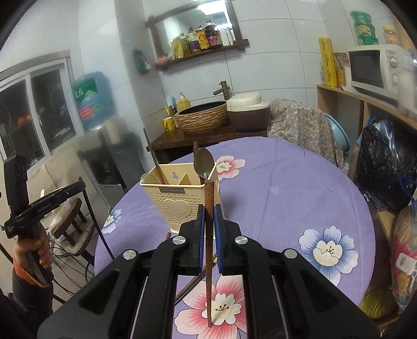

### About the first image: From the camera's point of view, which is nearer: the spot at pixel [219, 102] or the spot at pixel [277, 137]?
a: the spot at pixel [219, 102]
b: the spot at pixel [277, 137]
b: the spot at pixel [277, 137]

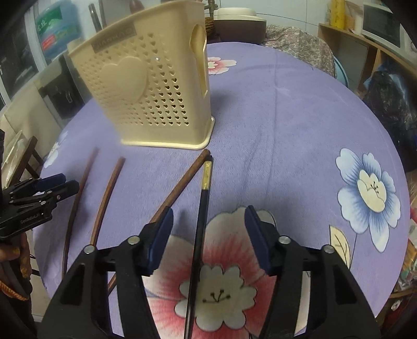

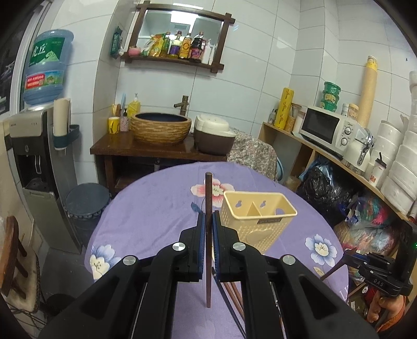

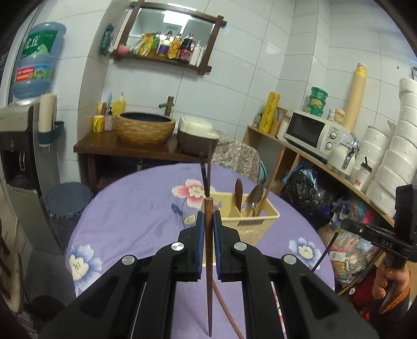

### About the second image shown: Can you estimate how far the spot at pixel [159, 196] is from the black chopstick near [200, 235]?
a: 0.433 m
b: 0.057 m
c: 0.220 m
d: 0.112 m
b: 0.057 m

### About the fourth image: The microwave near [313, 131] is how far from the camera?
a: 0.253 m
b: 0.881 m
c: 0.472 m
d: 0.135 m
b: 0.881 m

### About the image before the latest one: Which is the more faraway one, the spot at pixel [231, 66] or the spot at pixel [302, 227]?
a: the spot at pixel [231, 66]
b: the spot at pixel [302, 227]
a: the spot at pixel [231, 66]

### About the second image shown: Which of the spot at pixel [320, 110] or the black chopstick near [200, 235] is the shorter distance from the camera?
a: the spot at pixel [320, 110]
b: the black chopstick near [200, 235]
b: the black chopstick near [200, 235]

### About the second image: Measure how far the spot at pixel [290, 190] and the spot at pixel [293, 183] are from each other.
0.009 m

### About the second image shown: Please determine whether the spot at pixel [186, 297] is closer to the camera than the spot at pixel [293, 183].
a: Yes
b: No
a: Yes

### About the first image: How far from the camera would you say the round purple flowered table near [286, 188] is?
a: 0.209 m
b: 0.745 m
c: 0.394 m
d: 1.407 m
c: 0.394 m

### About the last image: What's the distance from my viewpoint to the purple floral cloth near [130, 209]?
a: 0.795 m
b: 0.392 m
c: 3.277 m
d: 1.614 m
b: 0.392 m

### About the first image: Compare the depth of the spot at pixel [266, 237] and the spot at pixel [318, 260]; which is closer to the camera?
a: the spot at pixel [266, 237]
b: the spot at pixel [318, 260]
b: the spot at pixel [318, 260]

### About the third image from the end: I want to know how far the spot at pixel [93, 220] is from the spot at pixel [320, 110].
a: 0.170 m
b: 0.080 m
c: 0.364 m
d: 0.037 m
c: 0.364 m

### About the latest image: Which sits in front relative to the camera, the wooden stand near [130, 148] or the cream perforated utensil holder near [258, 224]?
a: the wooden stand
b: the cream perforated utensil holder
b: the cream perforated utensil holder

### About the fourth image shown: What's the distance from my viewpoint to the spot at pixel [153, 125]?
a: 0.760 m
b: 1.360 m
a: 0.760 m

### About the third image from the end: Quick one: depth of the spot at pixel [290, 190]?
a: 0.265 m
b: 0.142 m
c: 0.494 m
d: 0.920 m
b: 0.142 m

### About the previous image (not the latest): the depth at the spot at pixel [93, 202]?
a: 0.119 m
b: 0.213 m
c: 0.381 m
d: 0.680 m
d: 0.680 m

